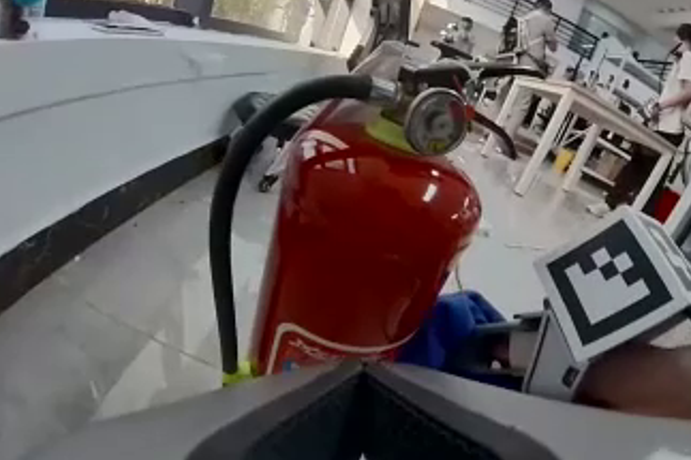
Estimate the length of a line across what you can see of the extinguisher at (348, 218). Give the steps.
Actual size ~ 14.4 cm
Edges: (216, 184), (464, 248)
Size in pixels = sqrt((464 - 216)**2 + (248 - 184)**2) = 256 px
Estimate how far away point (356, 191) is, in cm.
15.9
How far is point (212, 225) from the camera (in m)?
0.183
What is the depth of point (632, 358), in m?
0.124
